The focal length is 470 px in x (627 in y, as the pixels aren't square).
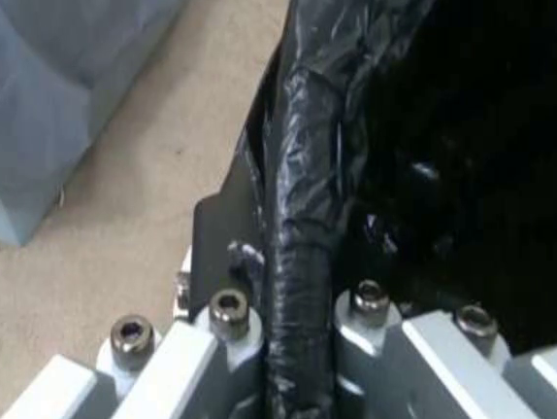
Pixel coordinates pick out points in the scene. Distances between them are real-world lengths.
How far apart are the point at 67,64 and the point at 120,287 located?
213 mm

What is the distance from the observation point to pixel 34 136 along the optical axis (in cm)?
47.1

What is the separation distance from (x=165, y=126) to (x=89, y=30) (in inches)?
7.96

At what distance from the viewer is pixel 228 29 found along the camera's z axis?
0.873 meters

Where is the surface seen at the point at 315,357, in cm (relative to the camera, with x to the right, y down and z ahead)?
(0.8, 2.3, 10.2)

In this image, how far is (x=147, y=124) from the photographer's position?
2.410 feet

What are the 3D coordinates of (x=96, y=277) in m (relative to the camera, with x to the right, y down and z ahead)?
(-0.232, 0.066, 0.584)

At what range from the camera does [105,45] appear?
0.586 metres

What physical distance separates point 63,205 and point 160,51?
30.3cm

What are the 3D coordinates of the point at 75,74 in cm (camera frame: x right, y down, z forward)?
(-23.6, -11.8, 52.6)

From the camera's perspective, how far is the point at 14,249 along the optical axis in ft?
1.965

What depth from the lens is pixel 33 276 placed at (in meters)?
0.579

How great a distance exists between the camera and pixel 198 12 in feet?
2.967

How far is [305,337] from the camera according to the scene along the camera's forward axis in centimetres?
10.2

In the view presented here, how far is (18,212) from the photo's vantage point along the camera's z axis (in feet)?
1.866
